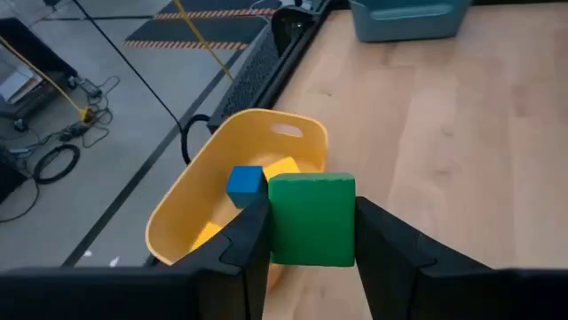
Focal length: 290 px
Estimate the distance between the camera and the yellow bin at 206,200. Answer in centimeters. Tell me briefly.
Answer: Looks like 26.2 cm.
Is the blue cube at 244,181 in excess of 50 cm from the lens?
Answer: No
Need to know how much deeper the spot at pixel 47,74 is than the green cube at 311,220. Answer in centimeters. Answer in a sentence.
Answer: The spot at pixel 47,74 is 213.5 cm farther back.
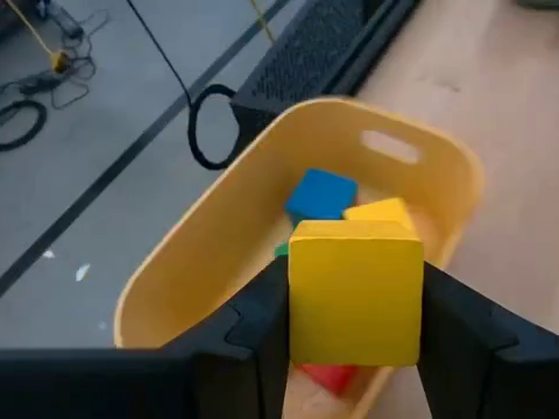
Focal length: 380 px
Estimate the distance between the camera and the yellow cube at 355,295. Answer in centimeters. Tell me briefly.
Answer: Looks like 8.1 cm.
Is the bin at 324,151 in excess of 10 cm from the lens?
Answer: Yes
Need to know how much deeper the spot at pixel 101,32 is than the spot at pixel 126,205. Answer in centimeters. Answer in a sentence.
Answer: The spot at pixel 101,32 is 72.9 cm farther back.
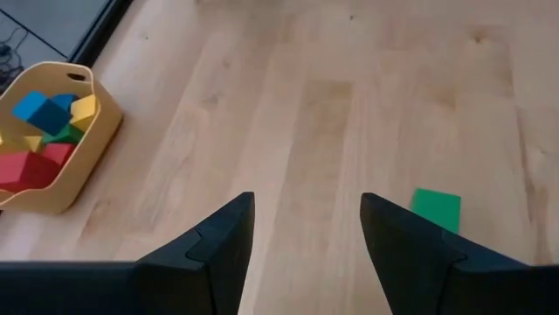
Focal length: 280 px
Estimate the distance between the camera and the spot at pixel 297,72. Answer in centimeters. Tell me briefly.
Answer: Looks like 30.4 cm.
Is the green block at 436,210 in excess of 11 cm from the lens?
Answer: Yes
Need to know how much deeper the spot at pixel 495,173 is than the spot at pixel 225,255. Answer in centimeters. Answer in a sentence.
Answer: The spot at pixel 495,173 is 15.1 cm farther back.
